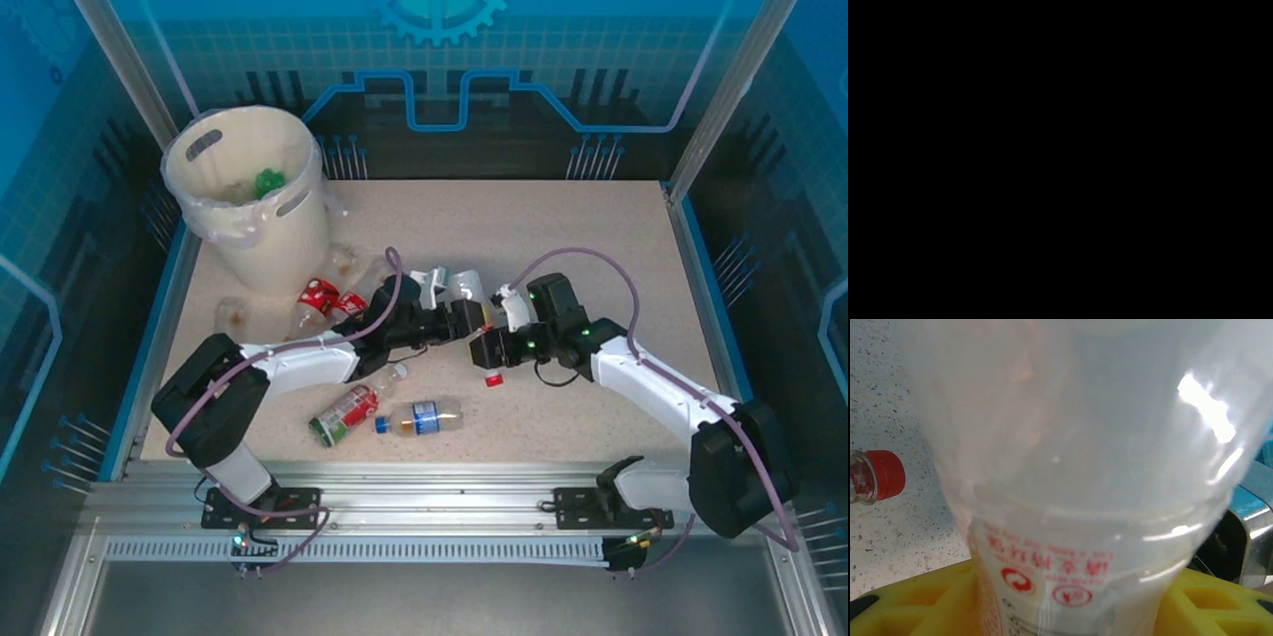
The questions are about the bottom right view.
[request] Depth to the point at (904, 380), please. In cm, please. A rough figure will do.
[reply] 21 cm.
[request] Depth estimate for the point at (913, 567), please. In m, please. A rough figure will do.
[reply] 0.19 m.
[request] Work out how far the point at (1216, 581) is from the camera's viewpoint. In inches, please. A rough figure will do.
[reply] 3 in.
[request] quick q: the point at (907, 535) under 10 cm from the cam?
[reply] No.
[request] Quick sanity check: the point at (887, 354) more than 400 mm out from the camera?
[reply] No.
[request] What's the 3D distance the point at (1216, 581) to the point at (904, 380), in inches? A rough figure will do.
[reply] 10 in.
